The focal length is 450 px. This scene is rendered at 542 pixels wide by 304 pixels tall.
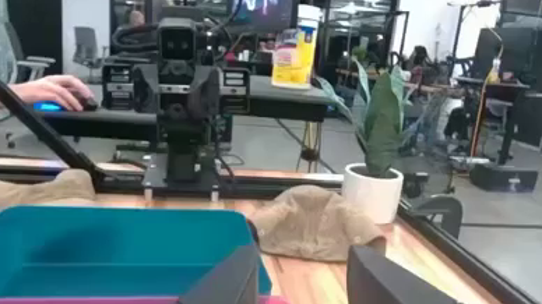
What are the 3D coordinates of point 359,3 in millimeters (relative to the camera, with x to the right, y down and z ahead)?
(992, -1657, 5217)

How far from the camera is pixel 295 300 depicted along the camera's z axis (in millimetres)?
470

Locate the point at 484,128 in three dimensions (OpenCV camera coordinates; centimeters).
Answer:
(202.9, -21.5, 435.7)

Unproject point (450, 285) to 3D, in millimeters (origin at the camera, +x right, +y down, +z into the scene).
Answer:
(217, 161, 537)

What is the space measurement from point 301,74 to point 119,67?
70.0 cm

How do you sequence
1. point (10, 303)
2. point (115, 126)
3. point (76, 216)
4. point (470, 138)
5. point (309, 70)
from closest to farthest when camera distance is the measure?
point (10, 303) < point (76, 216) < point (115, 126) < point (309, 70) < point (470, 138)

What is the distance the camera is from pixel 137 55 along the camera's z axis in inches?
24.32

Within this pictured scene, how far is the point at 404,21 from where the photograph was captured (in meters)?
5.17

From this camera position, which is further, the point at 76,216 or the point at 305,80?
the point at 305,80

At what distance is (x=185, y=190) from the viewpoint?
0.73m

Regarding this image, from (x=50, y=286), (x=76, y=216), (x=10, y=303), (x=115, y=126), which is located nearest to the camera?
(x=10, y=303)

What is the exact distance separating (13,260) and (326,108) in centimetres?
82.0

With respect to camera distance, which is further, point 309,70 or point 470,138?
point 470,138

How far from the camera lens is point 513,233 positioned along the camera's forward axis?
3109 millimetres

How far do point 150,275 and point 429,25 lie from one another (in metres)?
5.31

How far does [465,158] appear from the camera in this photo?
13.547ft

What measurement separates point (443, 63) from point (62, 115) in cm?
459.7

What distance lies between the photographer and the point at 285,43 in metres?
1.19

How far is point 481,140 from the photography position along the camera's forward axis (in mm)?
4359

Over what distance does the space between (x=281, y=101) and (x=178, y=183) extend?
0.44 meters

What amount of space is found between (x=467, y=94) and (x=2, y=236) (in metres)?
4.49

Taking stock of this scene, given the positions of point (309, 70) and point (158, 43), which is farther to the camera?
point (309, 70)

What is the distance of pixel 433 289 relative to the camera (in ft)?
0.26
